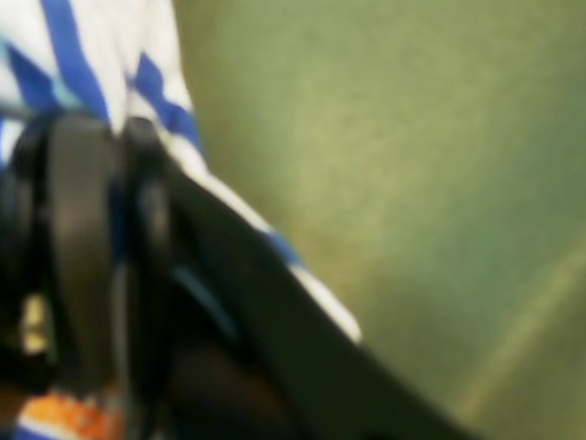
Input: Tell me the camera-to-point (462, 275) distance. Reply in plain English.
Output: Looking through the camera, point (462, 275) is about 130mm away.
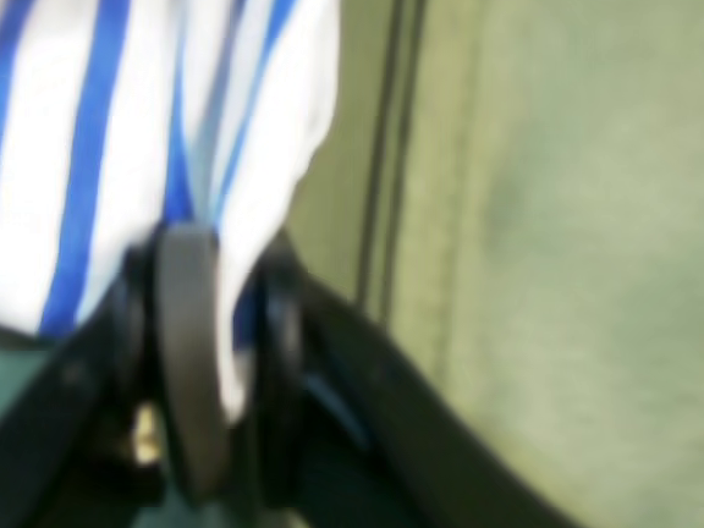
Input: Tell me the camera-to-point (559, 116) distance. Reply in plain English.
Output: Looking through the camera, point (559, 116) is about 121mm away.
